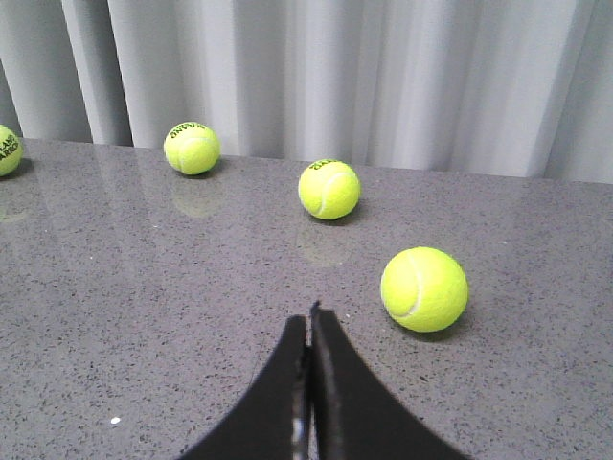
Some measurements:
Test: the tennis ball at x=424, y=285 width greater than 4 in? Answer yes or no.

No.

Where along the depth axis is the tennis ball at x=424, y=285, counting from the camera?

35.3 cm.

